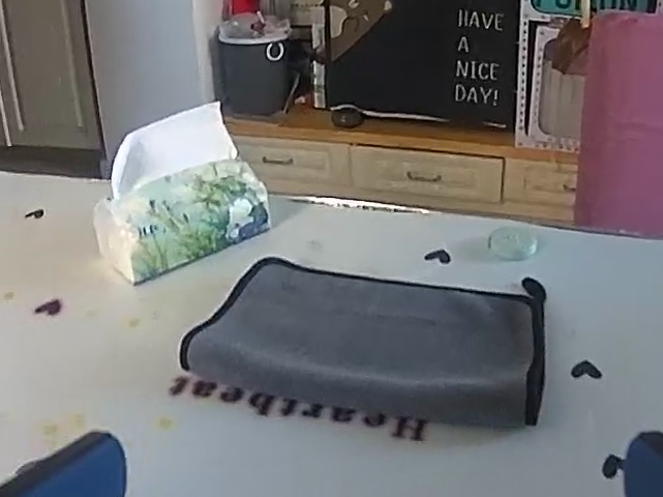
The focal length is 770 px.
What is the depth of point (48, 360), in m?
0.66
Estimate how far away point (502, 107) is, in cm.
230.9
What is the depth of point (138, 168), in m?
0.77
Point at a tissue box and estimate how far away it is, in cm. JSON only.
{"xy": [189, 214], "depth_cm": 78.3}
